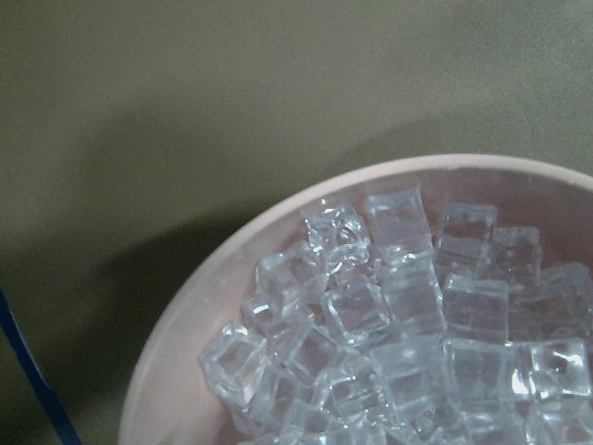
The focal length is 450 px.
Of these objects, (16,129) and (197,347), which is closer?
(197,347)

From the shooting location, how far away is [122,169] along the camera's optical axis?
8.84 inches

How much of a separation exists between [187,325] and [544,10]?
0.208m

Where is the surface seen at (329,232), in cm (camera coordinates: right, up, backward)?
(1.3, -0.4, -17.2)

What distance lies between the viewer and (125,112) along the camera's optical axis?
0.724ft

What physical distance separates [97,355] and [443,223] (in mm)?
187

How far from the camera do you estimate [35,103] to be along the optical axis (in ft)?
0.727

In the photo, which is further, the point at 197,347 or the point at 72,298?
the point at 72,298

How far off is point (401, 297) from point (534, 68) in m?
0.128

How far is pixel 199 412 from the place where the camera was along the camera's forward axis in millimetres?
184

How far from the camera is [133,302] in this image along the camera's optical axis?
9.21 inches

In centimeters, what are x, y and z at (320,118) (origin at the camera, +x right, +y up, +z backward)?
(1.1, 5.0, -21.7)

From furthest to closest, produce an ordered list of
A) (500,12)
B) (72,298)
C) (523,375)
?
(72,298)
(500,12)
(523,375)

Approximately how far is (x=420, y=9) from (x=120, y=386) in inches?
9.49

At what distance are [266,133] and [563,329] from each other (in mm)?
152

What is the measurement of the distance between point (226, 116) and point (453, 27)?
113 mm

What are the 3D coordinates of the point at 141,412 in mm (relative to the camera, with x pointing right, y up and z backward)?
(-48, -59, -141)

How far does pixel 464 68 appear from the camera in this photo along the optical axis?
0.211 m

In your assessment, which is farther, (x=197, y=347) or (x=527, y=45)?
(x=527, y=45)

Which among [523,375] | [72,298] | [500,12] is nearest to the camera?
[523,375]

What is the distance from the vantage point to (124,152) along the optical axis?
22.3 centimetres

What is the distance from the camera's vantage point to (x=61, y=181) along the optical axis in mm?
227

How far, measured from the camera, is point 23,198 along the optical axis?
0.229m
